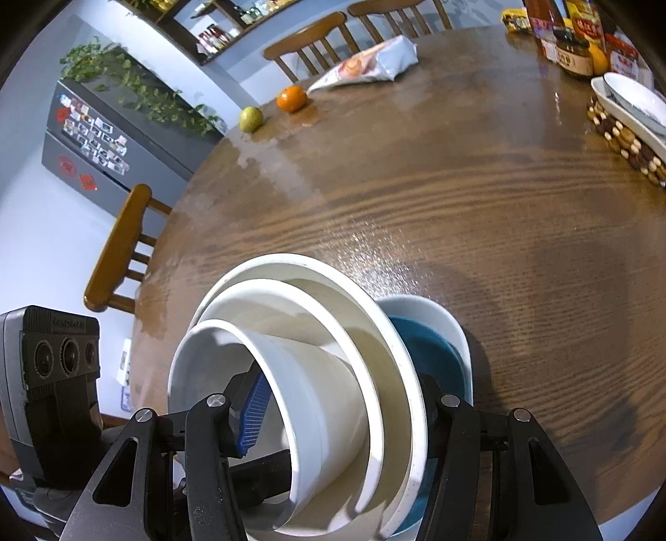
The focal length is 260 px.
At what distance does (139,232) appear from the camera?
60.3cm

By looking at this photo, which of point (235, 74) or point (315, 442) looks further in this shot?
point (235, 74)

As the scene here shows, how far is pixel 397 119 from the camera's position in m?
0.259

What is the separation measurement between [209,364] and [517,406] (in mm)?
167

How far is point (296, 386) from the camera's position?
7.4 cm

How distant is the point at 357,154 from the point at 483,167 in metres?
0.136

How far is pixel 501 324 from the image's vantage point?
0.122 m

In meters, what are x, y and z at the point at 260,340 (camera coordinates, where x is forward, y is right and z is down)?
(0.082, -0.024, 0.024)

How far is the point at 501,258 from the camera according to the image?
0.452ft

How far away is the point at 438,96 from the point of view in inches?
9.66

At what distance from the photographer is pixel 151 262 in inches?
20.06

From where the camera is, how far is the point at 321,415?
0.242 feet

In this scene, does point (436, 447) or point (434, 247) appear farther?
point (434, 247)

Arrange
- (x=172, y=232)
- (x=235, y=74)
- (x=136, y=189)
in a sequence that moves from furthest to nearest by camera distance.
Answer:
(x=235, y=74), (x=136, y=189), (x=172, y=232)

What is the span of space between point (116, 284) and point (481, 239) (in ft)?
2.502

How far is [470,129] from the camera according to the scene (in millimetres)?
197

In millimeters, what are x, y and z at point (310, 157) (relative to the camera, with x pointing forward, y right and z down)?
(308, -29, -146)

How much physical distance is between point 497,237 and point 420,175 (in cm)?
9.0

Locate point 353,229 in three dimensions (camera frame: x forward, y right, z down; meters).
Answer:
(0.212, 0.017, -0.034)

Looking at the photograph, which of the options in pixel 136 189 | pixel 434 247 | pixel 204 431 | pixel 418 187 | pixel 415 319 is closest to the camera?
pixel 204 431

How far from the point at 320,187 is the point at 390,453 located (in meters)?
0.249

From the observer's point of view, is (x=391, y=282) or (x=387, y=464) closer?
(x=387, y=464)

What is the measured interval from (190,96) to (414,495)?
168.0 centimetres
